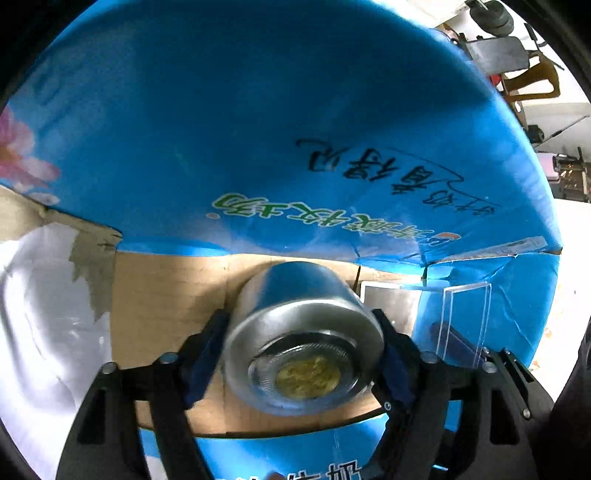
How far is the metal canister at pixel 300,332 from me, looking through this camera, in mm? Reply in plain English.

Roughly 81 mm from the viewpoint.

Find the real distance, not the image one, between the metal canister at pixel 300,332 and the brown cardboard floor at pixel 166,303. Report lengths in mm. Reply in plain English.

I'd say 84 mm.

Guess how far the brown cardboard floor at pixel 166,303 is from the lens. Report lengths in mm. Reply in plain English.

Approximately 114 mm.

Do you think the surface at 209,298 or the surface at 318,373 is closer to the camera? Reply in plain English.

It's the surface at 318,373.

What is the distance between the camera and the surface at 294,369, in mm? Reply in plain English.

Looks like 81 mm.

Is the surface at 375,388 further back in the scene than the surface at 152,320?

nope

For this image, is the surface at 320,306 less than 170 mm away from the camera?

yep

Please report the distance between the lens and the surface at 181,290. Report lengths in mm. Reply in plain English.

I'd estimate 115 mm.

